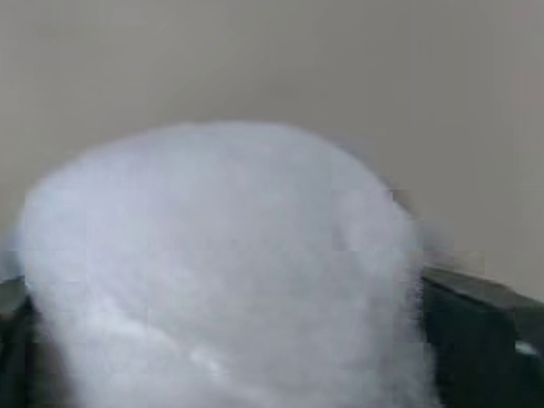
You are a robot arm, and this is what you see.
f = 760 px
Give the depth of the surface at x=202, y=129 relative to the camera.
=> 9.6cm
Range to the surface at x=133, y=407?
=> 7.6cm
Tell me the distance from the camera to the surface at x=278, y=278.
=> 8.3cm
